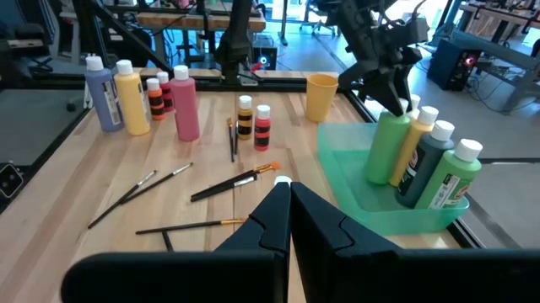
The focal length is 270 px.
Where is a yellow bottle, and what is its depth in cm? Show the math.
Position in the image: (133, 106)
Edge pixels: (121, 59), (141, 134)
Span in pixels = sqrt((141 - 121)**2 + (134 - 59)**2) = 78 px
Actual span ~ 16.3 cm
Depth = focal length * actual span / span in pixels = 270 * 16.3 / 78 = 56.4 cm
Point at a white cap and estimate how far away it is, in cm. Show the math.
Position in the image: (469, 147)
Edge pixels: (463, 160), (473, 140)
Span in pixels = sqrt((473 - 463)**2 + (160 - 140)**2) = 22 px
Actual span ~ 3.2 cm
Depth = focal length * actual span / span in pixels = 270 * 3.2 / 22 = 39.3 cm
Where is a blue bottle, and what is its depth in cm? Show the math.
Position in the image: (98, 75)
Edge pixels: (93, 57), (113, 131)
Span in pixels = sqrt((113 - 93)**2 + (131 - 57)**2) = 77 px
Actual span ~ 16.2 cm
Depth = focal length * actual span / span in pixels = 270 * 16.2 / 77 = 56.8 cm
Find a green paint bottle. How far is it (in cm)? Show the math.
Position in the image: (458, 167)
Edge pixels: (436, 208), (473, 140)
Span in pixels = sqrt((473 - 436)**2 + (208 - 140)**2) = 77 px
Actual span ~ 11.3 cm
Depth = focal length * actual span / span in pixels = 270 * 11.3 / 77 = 39.6 cm
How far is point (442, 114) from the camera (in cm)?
265.7
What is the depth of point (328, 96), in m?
0.68
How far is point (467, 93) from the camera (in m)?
3.11
